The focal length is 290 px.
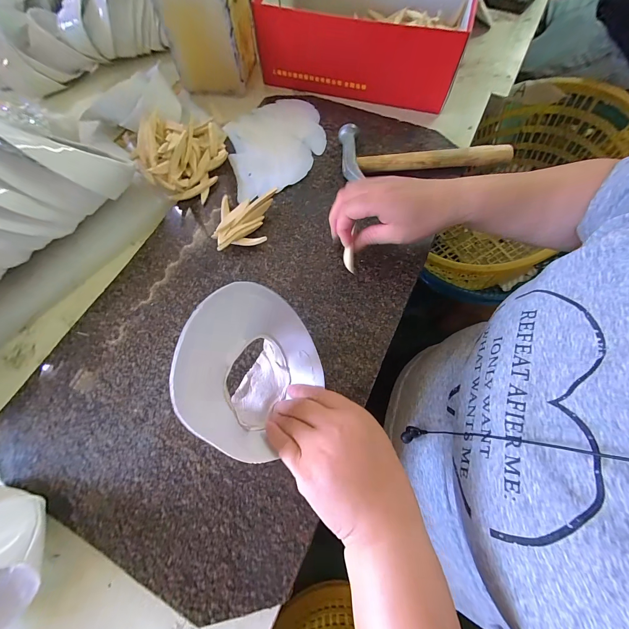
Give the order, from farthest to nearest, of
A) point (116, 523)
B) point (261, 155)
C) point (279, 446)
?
point (261, 155), point (116, 523), point (279, 446)

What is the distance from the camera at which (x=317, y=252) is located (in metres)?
0.372

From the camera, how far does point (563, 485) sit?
167 mm

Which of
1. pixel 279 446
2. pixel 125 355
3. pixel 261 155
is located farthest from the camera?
pixel 261 155

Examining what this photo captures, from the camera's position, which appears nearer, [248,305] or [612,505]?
[612,505]

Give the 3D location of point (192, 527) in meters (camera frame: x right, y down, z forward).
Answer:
(-0.110, 0.193, 0.264)

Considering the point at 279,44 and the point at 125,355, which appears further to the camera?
the point at 279,44

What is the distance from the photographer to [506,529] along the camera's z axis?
18.1cm

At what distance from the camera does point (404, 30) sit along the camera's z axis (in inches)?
15.71

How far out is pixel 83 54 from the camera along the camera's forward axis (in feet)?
1.762

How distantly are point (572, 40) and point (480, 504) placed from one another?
1326mm

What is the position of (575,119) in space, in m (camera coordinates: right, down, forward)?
(0.753, -0.563, 0.839)

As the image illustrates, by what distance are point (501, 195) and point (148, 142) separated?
0.435 metres

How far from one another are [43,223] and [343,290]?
343mm

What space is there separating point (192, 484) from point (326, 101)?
57.8 centimetres

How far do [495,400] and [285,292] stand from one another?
0.774ft

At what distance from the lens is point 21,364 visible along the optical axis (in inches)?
13.54

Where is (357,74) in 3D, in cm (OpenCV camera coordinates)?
(6.9, -38.8, 46.9)

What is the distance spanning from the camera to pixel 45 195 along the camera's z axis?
1.030 feet

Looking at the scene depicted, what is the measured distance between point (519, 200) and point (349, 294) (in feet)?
0.663

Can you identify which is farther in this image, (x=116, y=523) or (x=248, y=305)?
(x=116, y=523)

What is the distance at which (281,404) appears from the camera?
285mm

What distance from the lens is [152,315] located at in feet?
1.126
